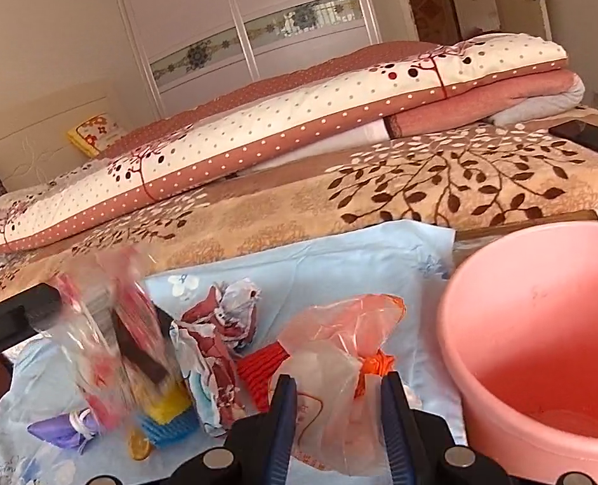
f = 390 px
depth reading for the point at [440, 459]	6.9 centimetres
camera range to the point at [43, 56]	172.8 centimetres
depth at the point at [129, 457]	25.0 centimetres
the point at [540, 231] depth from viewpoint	28.2 centimetres
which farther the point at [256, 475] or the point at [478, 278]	the point at [478, 278]
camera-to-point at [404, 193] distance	47.9 centimetres
